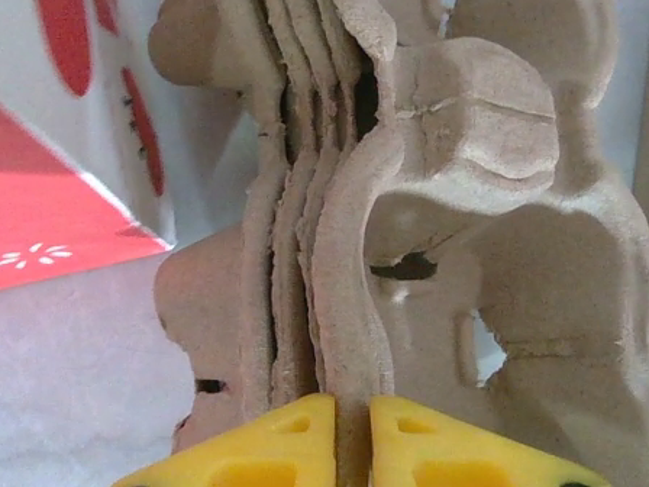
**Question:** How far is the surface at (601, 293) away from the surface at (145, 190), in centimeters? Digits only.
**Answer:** 11.8

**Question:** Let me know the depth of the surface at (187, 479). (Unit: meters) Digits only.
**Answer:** 0.068

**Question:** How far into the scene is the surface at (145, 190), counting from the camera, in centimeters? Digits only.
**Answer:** 15.4

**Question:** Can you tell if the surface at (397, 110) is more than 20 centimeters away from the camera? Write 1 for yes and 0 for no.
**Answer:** 0

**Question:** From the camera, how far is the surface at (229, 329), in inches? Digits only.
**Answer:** 5.1

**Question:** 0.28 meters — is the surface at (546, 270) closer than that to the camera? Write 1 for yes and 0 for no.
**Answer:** 1

